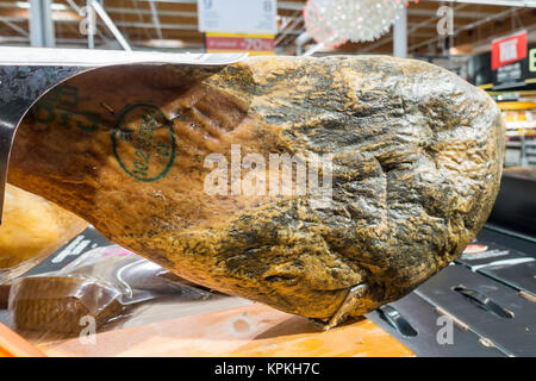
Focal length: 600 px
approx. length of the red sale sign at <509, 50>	30cm
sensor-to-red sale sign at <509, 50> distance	434cm
